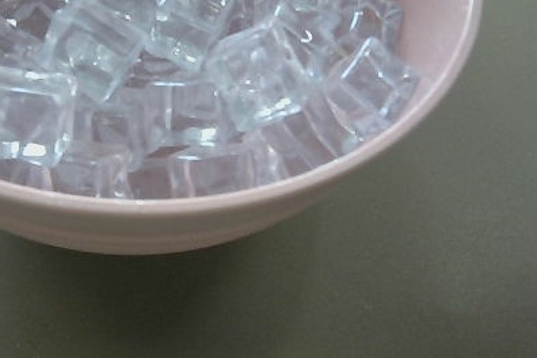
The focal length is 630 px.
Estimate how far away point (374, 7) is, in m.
0.213
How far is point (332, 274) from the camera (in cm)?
23.0
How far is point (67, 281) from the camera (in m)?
0.216
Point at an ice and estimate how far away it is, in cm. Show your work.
Pixel: (21, 109)
Edge pixels: (13, 158), (23, 69)
Size in the image = sqrt((23 - 13)**2 + (158 - 69)**2) = 90 px
Actual size ~ 2.5 cm
Distance = focal length * actual size / size in the image = 630 * 2.5 / 90 = 17.5 cm
